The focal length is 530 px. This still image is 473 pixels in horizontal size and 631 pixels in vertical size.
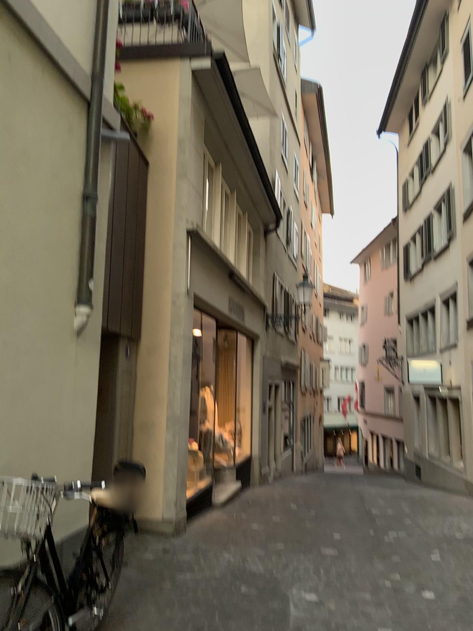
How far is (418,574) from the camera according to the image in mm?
4844

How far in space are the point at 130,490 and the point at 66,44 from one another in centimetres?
325

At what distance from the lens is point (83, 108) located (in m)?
3.99

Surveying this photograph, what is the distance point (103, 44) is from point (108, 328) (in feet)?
7.25

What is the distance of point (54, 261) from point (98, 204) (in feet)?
2.44

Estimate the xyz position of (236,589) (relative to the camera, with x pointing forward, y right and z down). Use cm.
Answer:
(442, -1, 231)

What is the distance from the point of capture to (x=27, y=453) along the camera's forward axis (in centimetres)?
317

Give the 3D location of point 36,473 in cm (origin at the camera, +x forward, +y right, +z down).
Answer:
(326, -124, 99)

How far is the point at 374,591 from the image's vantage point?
4.51 metres

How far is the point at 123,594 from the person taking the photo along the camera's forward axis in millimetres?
4168

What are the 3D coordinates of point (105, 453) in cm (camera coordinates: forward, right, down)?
(428, -107, 113)

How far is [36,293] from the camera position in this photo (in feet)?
10.8

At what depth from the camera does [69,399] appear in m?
3.72

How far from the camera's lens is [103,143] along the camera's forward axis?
4.08 m

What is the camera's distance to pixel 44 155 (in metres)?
3.41

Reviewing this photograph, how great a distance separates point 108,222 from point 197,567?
10.4 ft
